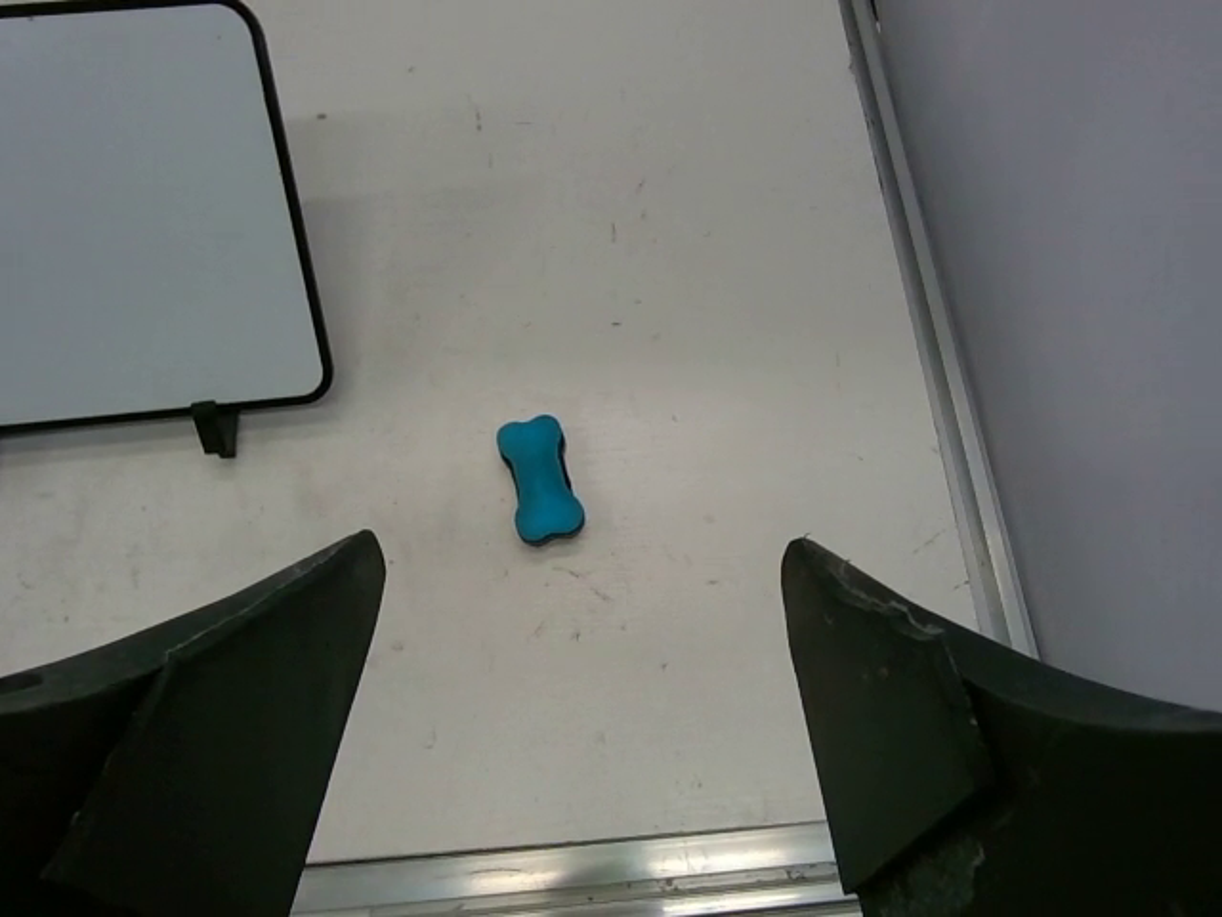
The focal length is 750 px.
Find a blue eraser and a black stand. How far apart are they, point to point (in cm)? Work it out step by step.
Blue eraser: pixel (548, 514), depth ≈ 41.6 cm
Black stand: pixel (214, 421), depth ≈ 42.6 cm
Gap in the image plane ≈ 20.0 cm
Depth gap = 42.6 − 41.6 = 1.0 cm
Total distance = √(gap in the image plane² + depth gap²) = √(20.0² + 1.0²) = 20.0 cm
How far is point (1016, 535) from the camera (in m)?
0.446
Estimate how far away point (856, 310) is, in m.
0.483
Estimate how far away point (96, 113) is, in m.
0.375
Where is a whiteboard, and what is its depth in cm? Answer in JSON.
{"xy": [159, 295], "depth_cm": 40.9}
